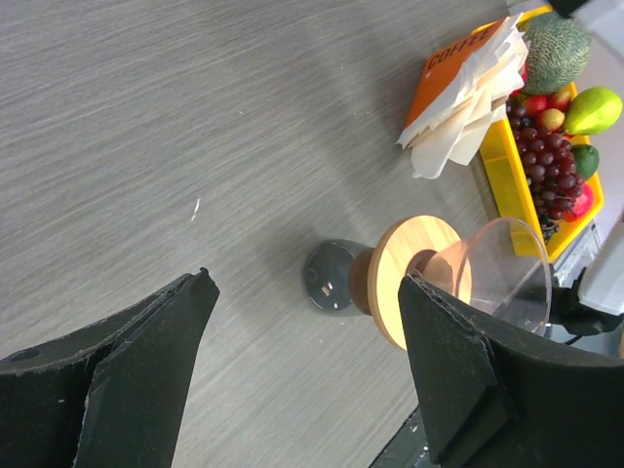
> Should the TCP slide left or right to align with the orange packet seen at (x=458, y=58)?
Pretty sure it's right.
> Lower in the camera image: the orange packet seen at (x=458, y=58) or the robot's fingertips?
In the camera image, the robot's fingertips appear lower than the orange packet seen at (x=458, y=58).
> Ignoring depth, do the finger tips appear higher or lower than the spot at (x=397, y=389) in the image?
In the image, the finger tips appear higher than the spot at (x=397, y=389).
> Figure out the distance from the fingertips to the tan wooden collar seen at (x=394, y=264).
The gap is 17.6cm.
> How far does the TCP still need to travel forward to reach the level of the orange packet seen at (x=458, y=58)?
38.8cm ahead.
